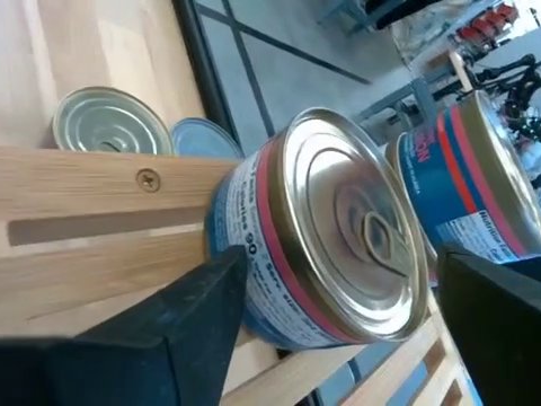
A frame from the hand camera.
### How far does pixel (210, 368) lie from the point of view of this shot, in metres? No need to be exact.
0.08 m or so.

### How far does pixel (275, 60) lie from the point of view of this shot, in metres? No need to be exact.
2.33 m or so.

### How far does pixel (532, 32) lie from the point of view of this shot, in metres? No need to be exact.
3.24 m or so.

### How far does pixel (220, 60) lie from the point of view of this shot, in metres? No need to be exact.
1.91 m or so.

